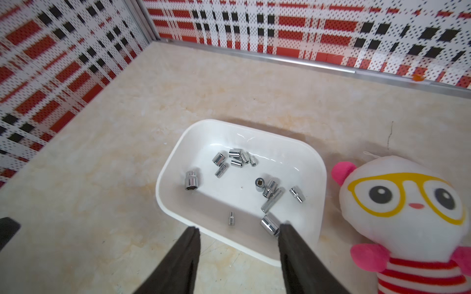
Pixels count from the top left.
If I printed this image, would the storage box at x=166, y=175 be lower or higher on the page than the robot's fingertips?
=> Higher
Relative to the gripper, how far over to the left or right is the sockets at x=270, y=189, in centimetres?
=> Right by 5.7 centimetres
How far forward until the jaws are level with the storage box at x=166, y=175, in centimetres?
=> ~16.6 centimetres
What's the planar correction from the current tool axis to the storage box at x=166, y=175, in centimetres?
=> Left by 12.2 centimetres, then down by 8.2 centimetres
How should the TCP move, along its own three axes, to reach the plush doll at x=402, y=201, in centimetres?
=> Right by 19.0 centimetres, then down by 5.1 centimetres, then forward by 8.1 centimetres
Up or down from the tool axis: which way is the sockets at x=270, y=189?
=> Down
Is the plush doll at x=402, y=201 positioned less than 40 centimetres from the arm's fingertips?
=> Yes
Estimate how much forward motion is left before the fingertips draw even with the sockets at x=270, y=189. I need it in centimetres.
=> ~16.1 centimetres
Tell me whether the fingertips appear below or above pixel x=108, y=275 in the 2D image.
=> Above
